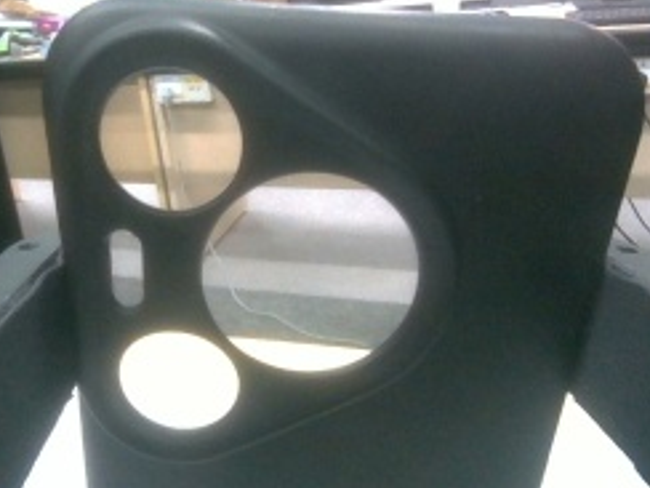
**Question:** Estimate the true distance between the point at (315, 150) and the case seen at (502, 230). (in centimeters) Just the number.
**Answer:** 2.7

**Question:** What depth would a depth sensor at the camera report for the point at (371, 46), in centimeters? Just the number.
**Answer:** 7.0

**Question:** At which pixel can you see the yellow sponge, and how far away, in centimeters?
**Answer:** not in view

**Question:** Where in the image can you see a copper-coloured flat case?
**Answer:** no copper-coloured flat case in this image

